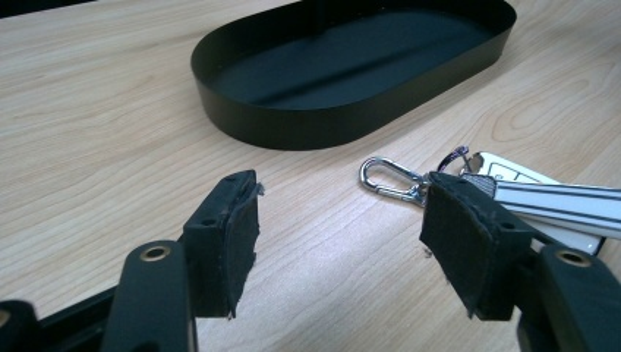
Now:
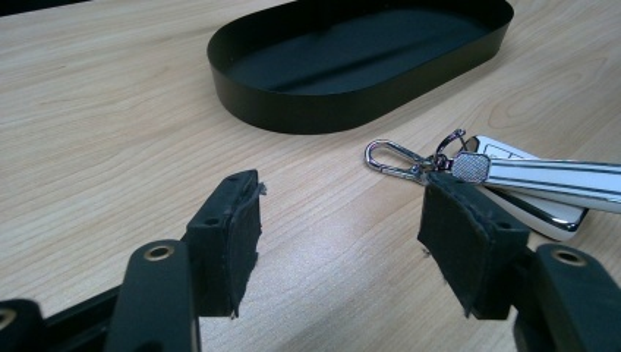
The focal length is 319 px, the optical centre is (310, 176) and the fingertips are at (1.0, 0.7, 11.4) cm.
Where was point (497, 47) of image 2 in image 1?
[499, 52]
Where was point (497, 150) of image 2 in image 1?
[503, 169]
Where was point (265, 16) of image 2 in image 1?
[256, 21]
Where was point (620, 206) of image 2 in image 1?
out of view
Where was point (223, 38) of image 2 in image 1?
[209, 46]
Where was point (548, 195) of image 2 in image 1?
[562, 223]
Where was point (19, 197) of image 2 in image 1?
out of view
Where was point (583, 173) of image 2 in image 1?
[598, 201]
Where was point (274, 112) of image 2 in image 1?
[262, 127]
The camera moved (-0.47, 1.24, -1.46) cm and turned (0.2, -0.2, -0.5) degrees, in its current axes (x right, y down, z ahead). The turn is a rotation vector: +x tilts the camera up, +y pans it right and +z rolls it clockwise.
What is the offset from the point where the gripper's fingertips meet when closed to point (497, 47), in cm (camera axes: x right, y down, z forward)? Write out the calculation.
In image 1: (499, 52)
Lens distortion: small
Corrected for the turn = (499, 52) rotated by (-0.2, 0.2, 0.5) degrees = (501, 55)
Shift in y = 55 - 47 = 8 px, too small to triangulate
Estimated depth: about 28.2 cm
Right of the camera: about 16.7 cm
Down from the camera: about -11.5 cm
Offset = (right, down, depth) - fingertips = (16.7, -11.5, 28.2) - (1.0, 0.7, 11.4) = (15.7, -12.2, 16.8) cm
Between the fingers? no
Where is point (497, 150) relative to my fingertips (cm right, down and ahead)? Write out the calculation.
In image 1: (503, 169)
Lens distortion: small
Corrected for the turn = (503, 169) rotated by (-0.2, 0.2, 0.5) degrees = (505, 172)
Shift in y = 172 - 150 = 22 px
Pixels from centre = 172 - 176 = -4 px
Depth = (focal length * move down - pixels from centre * move ahead) / shift = (319 * 1.24 - (-4) * (-1.46)) / 22 = (395.56 - 5.84) / 22 = 389.72 / 22 = 17.7 cm
Right of the camera = (x - centre x) * depth / focal length = (497 - 310) * 17.7 / 319 = 10.4 cm
Down from the camera = (y - centre y) * depth / focal length = (150 - 176) * 17.7 / 319 = -1.4 cm
Offset = (right, down, depth) - fingertips = (10.4, -1.4, 17.7) - (1.0, 0.7, 11.4) = (9.4, -2.1, 6.3) cm
Between the fingers? no
